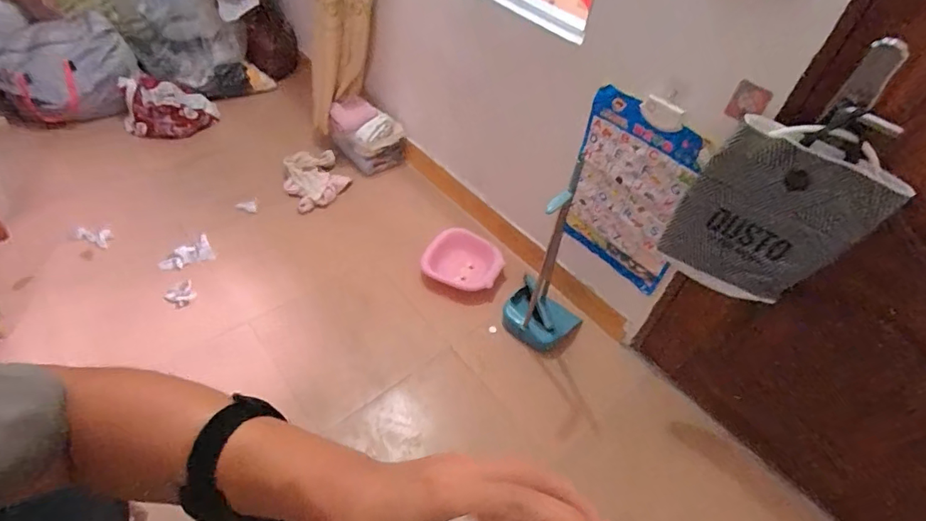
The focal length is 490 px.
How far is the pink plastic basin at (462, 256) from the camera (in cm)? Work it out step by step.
Opposite edges: (428, 245), (497, 279)
Actual size ~ 29.7 cm
Apparent size = sqrt((497 - 428)**2 + (279 - 245)**2) = 77 px
Distance from the camera = focal length * actual size / apparent size = 490 * 29.7 / 77 = 189.0 cm
